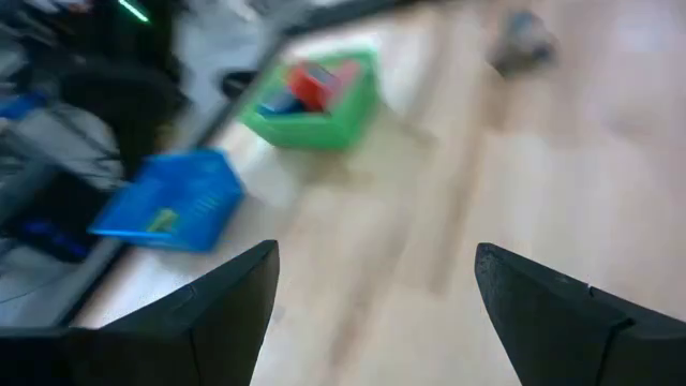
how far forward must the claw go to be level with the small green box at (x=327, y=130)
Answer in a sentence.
In the pointing direction, the distance still to close between the jaws and the small green box at (x=327, y=130) is 0.251 m.

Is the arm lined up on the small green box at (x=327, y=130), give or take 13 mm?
No.

